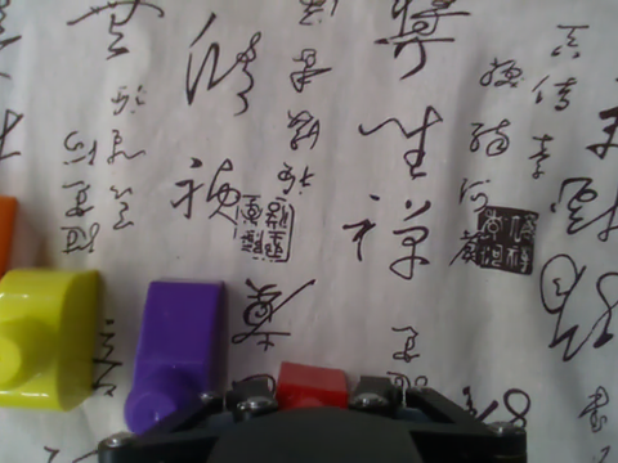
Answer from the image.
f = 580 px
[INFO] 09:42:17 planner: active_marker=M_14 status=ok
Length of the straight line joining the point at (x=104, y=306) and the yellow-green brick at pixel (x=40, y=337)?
About 4.6cm.

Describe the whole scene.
A pale surface covered in dark, brush-style characters and square seal marks fills the view. A yellow-green block and a purple block lie at the lower left, with part of an orange object at the left edge. A dark gripper reaches in from the bottom, with a red block between its fingers.

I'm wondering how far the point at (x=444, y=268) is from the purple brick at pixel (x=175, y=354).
About 13.0cm.

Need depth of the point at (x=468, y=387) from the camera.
About 28.0cm.

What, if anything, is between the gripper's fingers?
A red block is between the gripper's fingers.

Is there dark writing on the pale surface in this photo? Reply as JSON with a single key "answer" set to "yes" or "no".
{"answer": "yes"}

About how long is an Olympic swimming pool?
50 metres

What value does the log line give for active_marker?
The log line gives active_marker as M_14.

